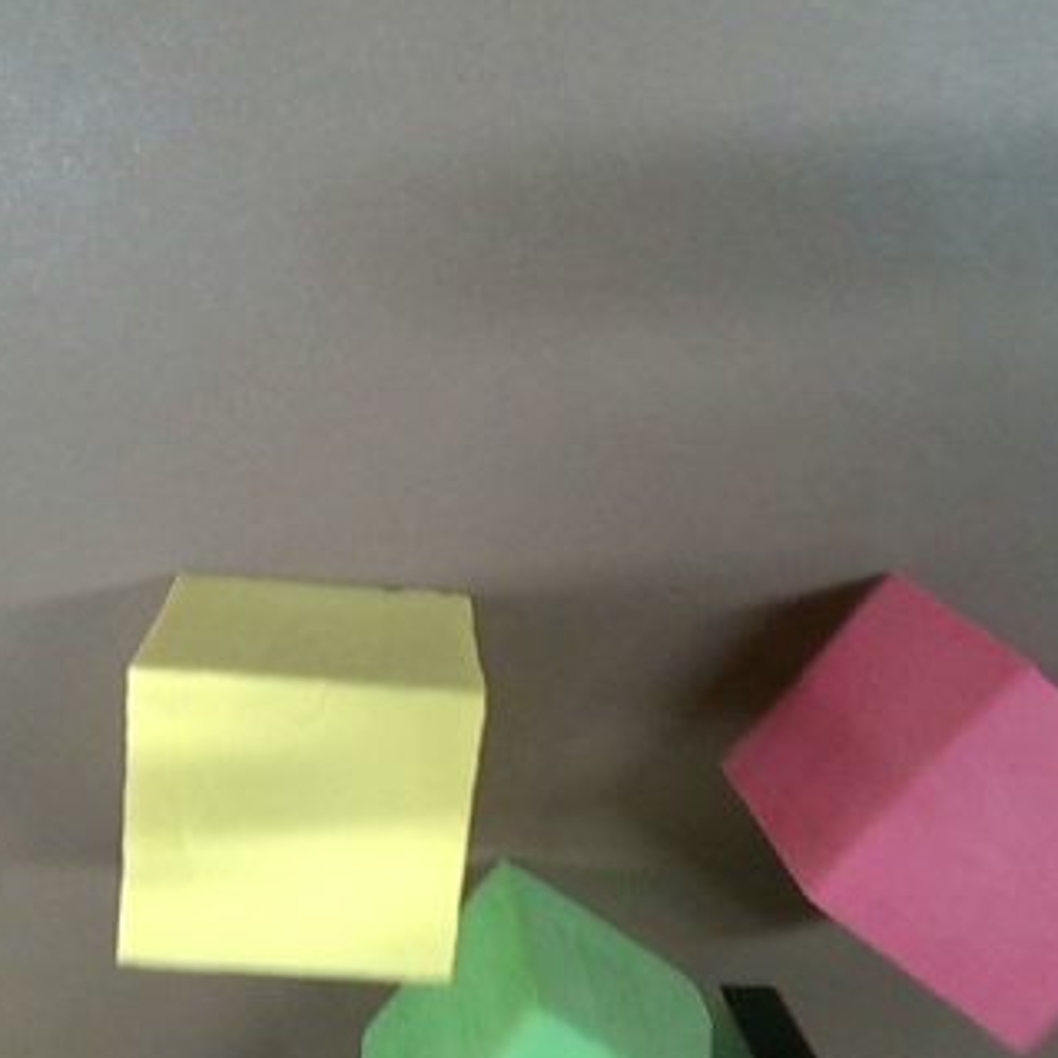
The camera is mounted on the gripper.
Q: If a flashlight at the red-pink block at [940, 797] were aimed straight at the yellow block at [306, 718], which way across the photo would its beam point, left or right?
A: left
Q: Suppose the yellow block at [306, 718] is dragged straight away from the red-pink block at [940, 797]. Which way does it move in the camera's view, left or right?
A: left
